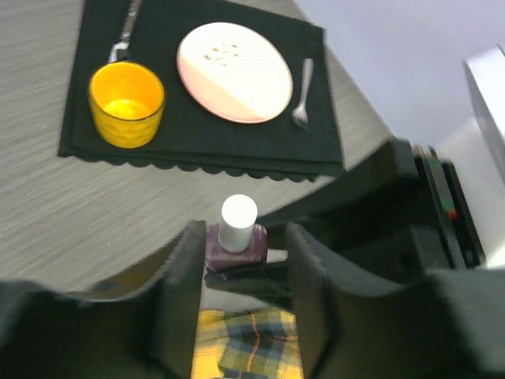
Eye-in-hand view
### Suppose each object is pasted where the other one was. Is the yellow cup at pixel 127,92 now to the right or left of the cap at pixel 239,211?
right

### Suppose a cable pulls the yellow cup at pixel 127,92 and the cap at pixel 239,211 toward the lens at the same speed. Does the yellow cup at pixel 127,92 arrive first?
no

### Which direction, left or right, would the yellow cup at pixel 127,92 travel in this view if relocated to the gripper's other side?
right

